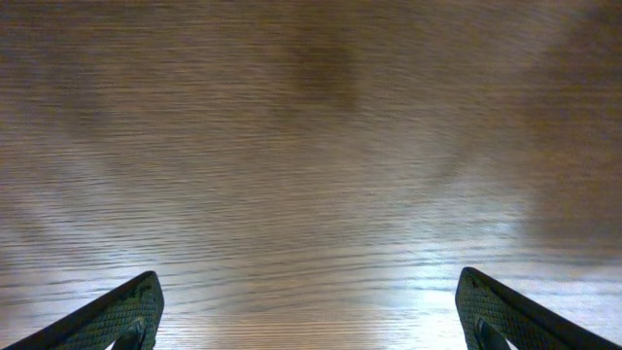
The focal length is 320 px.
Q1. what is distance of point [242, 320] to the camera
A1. 17 centimeters

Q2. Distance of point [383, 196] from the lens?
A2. 14 centimeters

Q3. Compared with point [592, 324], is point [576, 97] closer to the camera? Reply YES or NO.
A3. YES

